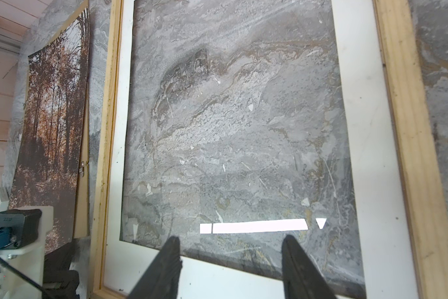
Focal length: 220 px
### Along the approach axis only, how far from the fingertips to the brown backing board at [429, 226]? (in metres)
approx. 0.017 m

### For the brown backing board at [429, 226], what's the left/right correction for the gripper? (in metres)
right by 0.105 m

